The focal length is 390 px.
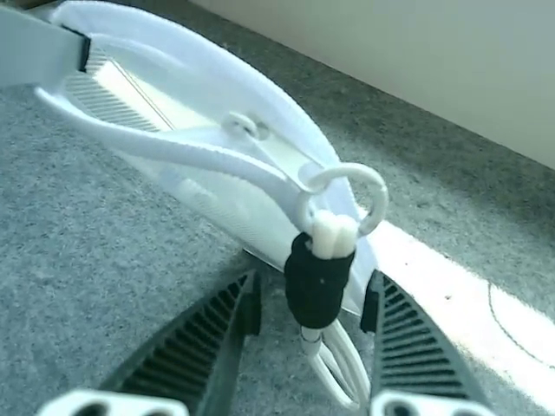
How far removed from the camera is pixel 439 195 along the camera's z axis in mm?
363

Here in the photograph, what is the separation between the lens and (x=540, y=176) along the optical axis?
38.9cm

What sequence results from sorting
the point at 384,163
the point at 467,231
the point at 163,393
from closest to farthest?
the point at 163,393 → the point at 467,231 → the point at 384,163

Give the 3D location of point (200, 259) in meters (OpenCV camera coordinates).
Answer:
(-0.067, 0.040, 0.300)

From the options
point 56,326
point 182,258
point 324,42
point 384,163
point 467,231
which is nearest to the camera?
point 56,326

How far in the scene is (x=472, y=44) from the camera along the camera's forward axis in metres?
0.379

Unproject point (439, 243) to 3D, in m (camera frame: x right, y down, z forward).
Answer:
(0.126, 0.030, 0.326)

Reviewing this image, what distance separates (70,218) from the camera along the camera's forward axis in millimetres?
317

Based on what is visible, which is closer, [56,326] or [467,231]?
[56,326]

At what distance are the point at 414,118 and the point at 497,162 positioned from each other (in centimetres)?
9.8

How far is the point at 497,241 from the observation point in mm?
332

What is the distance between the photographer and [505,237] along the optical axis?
0.335 metres

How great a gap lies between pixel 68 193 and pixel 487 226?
36.1 cm

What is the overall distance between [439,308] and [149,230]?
0.231 metres

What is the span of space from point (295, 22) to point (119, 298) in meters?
0.389

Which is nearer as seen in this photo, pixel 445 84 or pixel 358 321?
pixel 358 321

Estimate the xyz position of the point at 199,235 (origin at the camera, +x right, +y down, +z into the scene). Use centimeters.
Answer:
(-7.2, 2.2, 31.5)

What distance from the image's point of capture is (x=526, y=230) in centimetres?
34.2

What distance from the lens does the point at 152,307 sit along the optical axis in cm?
27.3

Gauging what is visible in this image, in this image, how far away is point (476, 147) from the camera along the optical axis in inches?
16.14

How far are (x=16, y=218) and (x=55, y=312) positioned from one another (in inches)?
3.86

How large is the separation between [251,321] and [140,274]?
19.5 centimetres

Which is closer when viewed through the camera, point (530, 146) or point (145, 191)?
point (145, 191)
